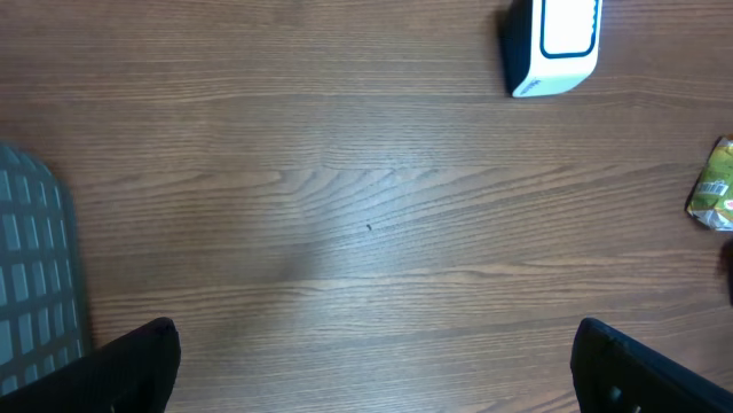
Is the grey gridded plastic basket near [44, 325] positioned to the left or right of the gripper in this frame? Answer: Left
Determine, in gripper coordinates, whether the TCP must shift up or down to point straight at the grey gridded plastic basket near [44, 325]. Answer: Down
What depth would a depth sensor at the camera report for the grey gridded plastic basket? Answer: 28.2 centimetres
